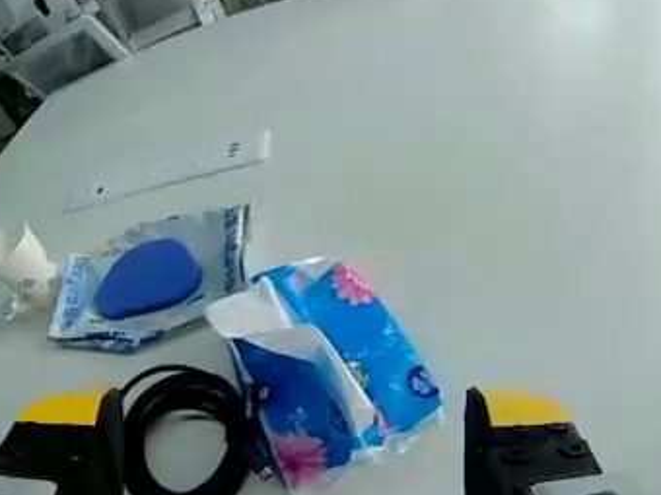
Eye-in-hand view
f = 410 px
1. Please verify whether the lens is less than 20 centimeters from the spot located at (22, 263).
Nope.
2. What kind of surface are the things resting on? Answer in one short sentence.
They are resting on a plain, pale tabletop.
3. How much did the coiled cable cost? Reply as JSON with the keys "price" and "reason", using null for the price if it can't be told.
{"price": null, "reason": "The photo doesn't show what the cable cost."}
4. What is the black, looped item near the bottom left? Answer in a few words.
A coiled black cable
